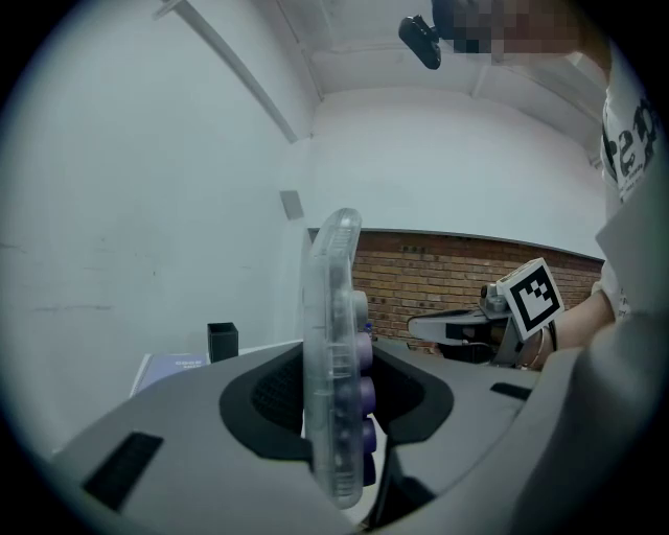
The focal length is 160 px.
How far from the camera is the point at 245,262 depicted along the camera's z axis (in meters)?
0.89

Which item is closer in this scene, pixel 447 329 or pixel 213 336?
pixel 447 329

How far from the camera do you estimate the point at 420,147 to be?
109.3 centimetres

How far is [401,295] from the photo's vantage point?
1.22 m

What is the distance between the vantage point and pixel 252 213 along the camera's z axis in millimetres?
902

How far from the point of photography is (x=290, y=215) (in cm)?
125.8

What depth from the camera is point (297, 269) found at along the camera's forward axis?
1233 millimetres

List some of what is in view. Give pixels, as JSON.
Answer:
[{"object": "calculator", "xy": [338, 366]}]

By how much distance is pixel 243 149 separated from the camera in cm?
73.2

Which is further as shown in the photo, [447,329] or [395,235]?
[395,235]

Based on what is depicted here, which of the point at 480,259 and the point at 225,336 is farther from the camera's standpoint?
the point at 480,259

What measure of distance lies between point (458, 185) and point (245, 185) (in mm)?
1562

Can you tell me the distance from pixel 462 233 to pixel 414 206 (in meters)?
0.43

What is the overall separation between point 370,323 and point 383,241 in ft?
2.22

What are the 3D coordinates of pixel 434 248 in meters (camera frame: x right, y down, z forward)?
(0.817, -0.158, 1.181)

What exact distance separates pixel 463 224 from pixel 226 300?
168.1 cm

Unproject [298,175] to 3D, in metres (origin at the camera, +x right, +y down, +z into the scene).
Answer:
(-0.292, -0.726, 1.122)

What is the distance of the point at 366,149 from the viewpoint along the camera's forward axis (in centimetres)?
120.9
